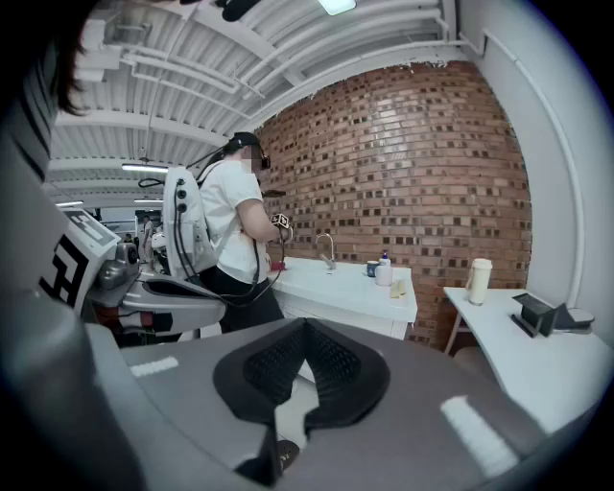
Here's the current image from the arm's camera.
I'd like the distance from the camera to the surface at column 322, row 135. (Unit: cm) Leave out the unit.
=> 102.2
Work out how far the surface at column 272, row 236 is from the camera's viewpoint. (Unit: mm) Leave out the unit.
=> 611
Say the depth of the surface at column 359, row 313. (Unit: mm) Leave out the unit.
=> 512
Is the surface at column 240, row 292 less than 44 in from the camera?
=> Yes
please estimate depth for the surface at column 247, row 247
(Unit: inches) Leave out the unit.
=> 21.8
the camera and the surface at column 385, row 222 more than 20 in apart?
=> Yes
